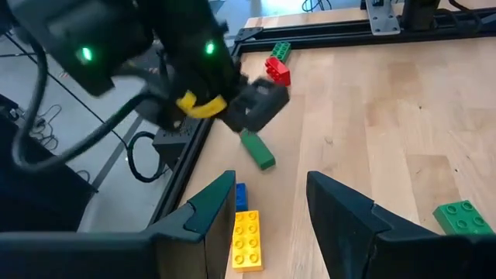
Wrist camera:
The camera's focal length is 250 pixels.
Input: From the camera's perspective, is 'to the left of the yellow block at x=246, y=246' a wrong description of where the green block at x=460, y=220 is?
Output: Yes.
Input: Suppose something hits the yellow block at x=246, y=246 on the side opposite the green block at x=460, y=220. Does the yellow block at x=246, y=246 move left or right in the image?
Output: Right.
